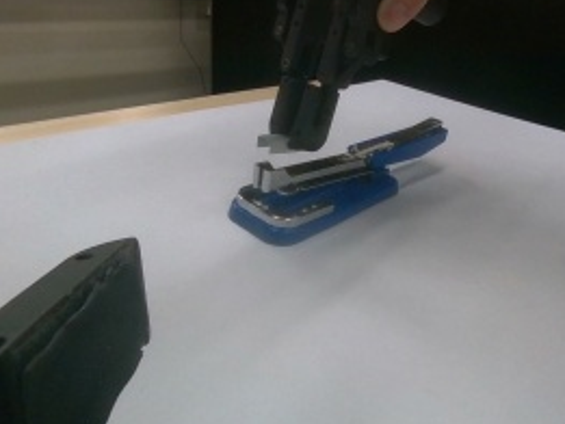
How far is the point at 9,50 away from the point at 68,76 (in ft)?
0.586

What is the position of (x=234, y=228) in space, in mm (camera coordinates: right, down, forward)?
(-30, 11, 302)

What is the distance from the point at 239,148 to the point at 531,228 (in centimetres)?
24.5

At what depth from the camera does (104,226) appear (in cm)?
29.2

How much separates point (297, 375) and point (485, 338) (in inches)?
3.95

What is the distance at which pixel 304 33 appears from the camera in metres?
0.279

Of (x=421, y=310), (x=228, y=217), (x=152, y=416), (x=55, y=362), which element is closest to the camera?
(x=55, y=362)

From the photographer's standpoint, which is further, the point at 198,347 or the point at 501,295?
the point at 501,295

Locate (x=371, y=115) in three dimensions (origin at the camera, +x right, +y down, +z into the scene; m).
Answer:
(0.103, -0.111, 0.539)

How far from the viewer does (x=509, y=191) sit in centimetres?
39.0

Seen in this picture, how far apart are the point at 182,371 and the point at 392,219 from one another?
188mm

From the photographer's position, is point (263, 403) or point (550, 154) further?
point (550, 154)

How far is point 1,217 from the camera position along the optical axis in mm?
290

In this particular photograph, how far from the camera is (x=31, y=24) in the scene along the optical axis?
1488 mm

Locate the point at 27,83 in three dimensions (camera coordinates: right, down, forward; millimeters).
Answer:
(-796, -403, 1543)

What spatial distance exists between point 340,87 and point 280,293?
12.1 centimetres

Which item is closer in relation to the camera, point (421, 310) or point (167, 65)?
point (421, 310)

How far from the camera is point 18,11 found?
1.455 meters

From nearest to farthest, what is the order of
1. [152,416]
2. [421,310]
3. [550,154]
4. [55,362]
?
[55,362] → [152,416] → [421,310] → [550,154]

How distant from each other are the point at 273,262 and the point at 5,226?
157 millimetres

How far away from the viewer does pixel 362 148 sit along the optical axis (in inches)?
14.04

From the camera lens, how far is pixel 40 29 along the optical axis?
1.504 meters

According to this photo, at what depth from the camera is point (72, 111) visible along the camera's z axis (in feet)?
5.443
